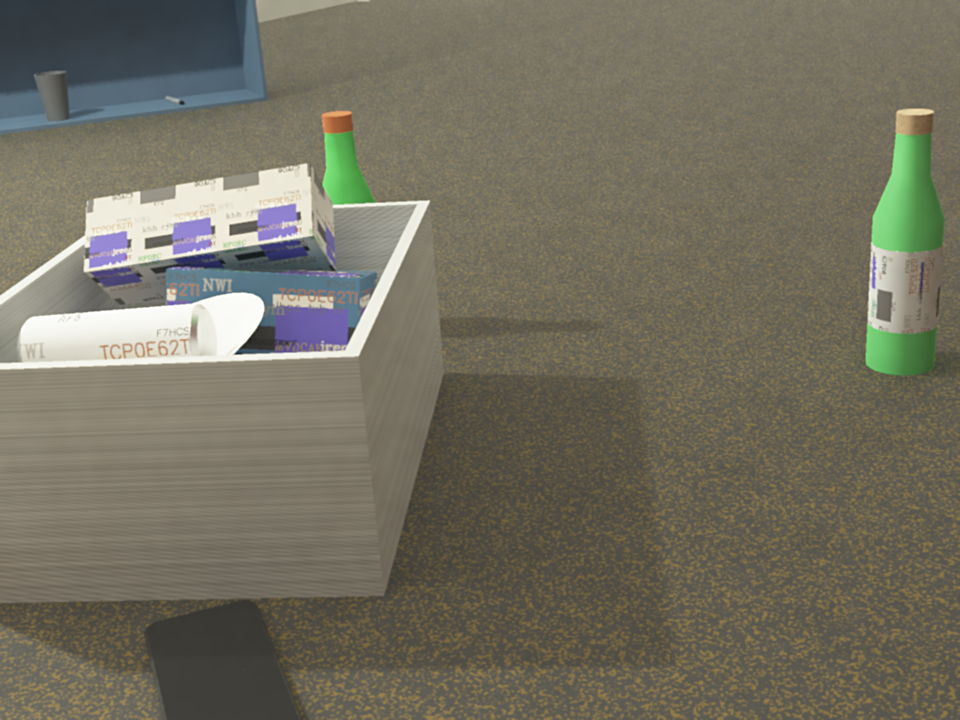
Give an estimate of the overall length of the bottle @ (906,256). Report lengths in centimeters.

roughly 23.5 centimetres

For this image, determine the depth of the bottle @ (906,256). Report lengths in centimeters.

roughly 105.8 centimetres

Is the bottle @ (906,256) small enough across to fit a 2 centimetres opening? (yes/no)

no

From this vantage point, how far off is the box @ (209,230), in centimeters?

roughly 101.3 centimetres

